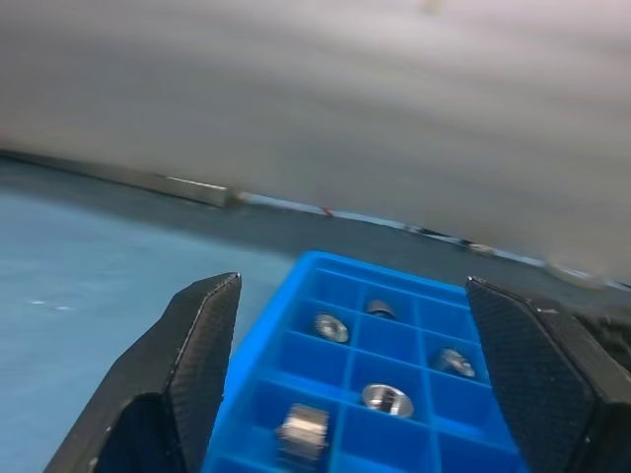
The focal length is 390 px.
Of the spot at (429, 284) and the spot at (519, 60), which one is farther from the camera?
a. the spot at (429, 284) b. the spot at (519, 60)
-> b.
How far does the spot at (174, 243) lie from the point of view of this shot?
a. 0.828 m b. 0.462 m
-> b.
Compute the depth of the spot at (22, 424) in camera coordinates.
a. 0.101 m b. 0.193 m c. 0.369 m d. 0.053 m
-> b.
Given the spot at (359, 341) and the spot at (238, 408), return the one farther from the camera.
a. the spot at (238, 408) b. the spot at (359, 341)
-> b.
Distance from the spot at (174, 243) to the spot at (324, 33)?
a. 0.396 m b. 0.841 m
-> a.
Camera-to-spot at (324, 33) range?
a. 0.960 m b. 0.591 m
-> b.
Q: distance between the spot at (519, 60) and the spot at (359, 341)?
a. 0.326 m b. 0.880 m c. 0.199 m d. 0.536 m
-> d.
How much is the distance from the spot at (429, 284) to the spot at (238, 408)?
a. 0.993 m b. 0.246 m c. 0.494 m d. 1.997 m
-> b.
